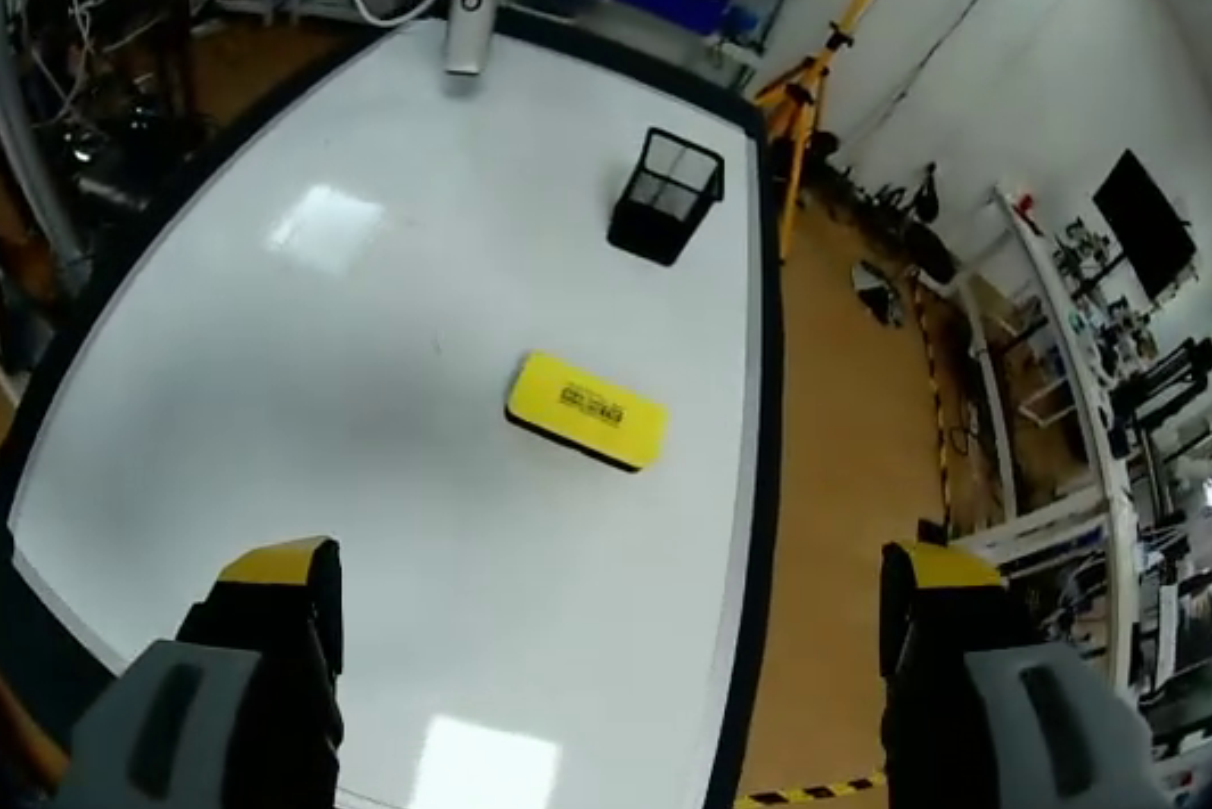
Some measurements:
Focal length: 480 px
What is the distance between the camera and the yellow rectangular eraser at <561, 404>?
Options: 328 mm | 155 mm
328 mm
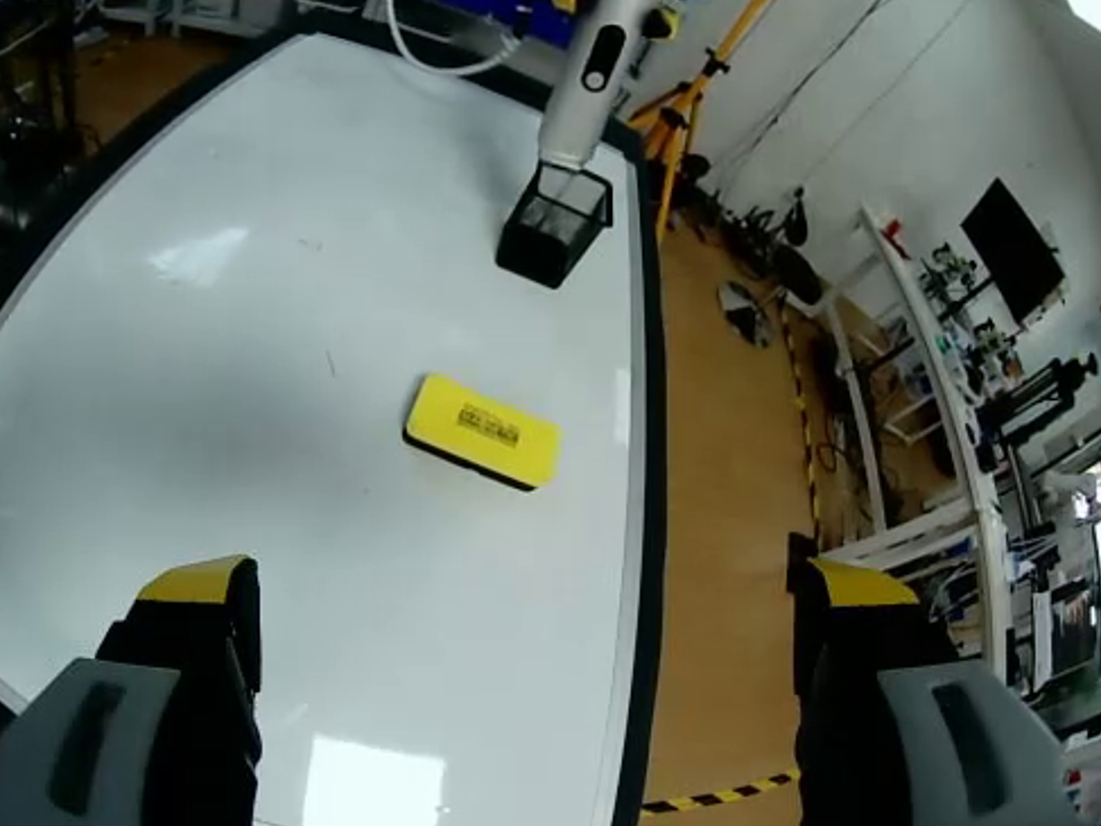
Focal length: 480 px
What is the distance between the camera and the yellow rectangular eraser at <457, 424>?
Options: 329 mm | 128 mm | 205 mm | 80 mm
329 mm
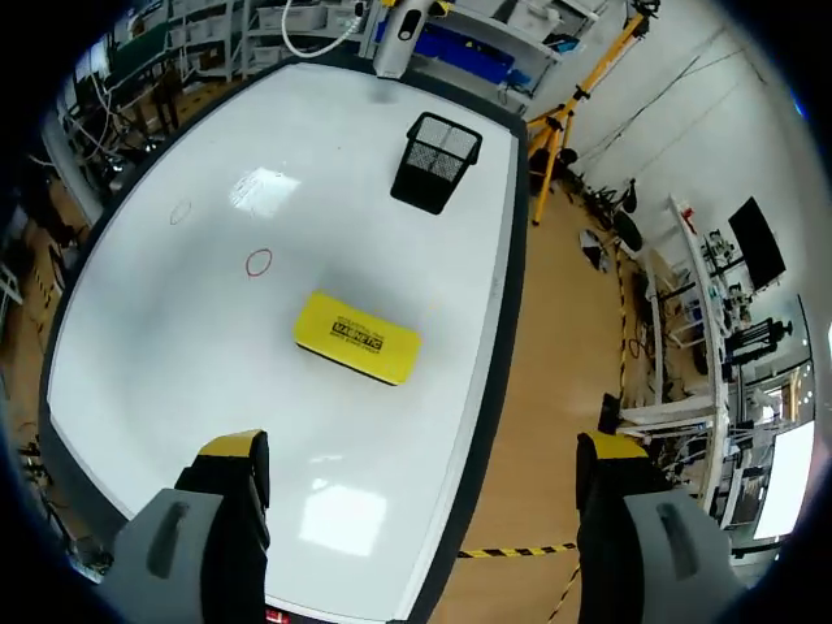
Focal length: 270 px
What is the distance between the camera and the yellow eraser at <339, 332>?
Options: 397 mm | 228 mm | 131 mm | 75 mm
228 mm
